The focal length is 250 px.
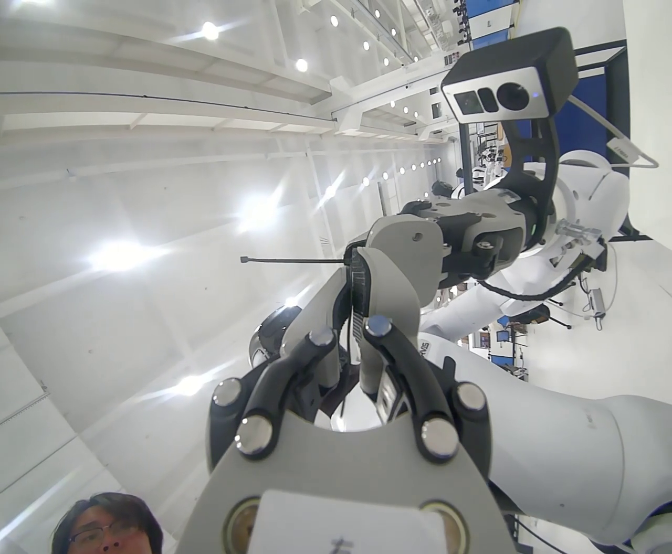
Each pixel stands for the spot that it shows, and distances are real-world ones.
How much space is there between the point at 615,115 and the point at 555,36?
1705 millimetres

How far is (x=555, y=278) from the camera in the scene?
9.65 inches

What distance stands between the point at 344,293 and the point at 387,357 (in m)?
0.033

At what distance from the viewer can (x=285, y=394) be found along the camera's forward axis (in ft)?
0.228

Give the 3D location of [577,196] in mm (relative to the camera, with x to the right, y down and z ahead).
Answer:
(196, -59, 210)

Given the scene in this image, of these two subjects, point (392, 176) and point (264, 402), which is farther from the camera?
point (392, 176)

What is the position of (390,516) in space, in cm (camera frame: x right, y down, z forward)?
(0.8, 5.0, 4.7)

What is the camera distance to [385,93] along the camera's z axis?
185.61 inches

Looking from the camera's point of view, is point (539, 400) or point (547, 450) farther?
point (539, 400)

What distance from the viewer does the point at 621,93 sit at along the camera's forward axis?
1074 mm

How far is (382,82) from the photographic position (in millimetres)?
4668

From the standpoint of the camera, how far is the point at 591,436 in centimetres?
35.4

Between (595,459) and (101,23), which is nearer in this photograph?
(595,459)

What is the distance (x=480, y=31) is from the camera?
14.784 ft

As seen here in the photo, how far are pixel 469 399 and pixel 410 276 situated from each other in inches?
3.48

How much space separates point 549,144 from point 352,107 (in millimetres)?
5686

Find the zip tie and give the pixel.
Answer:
[294, 261]

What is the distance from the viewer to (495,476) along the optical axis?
0.350 metres
